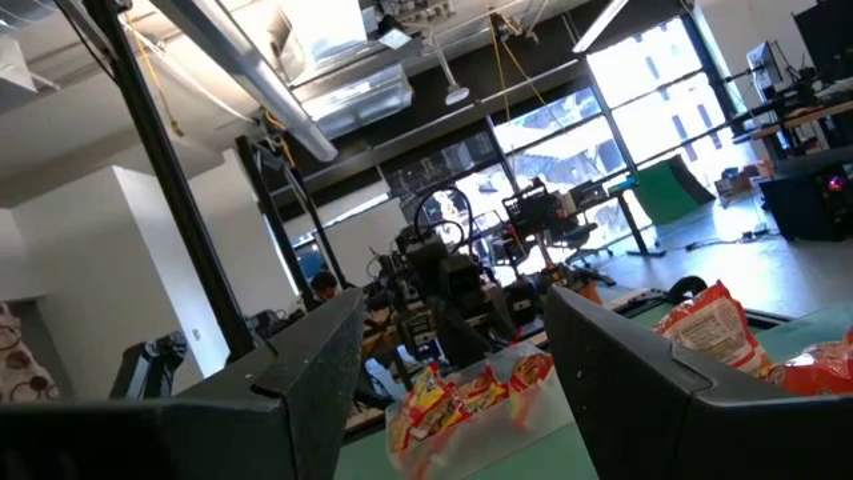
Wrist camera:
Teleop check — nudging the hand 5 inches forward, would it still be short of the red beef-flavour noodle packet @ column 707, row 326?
Yes
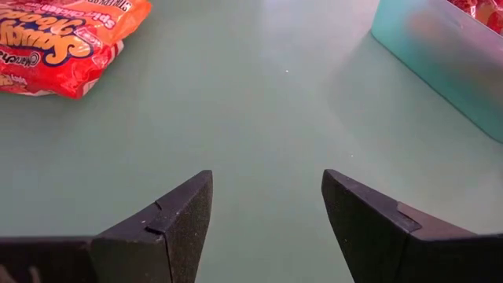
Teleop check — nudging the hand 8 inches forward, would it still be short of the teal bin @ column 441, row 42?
No
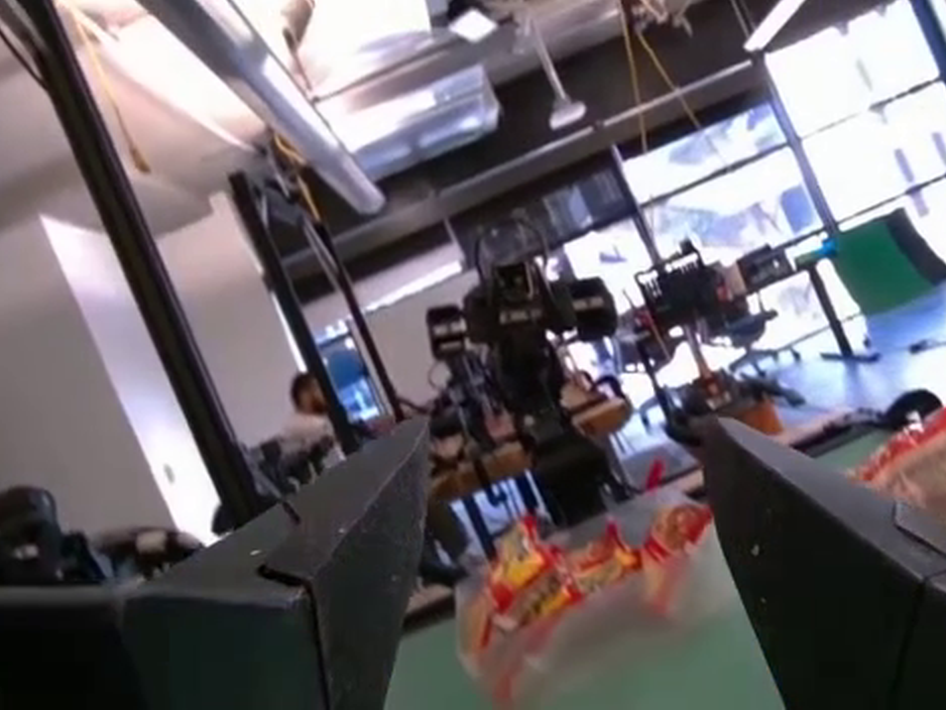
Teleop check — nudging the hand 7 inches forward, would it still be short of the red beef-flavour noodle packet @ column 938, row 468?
Yes
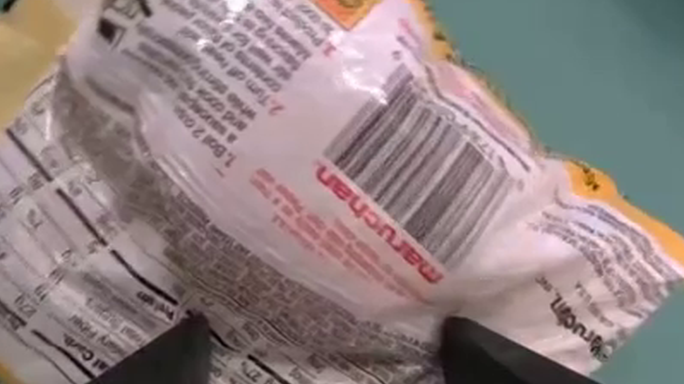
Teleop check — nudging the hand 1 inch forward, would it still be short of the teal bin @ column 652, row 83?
Yes
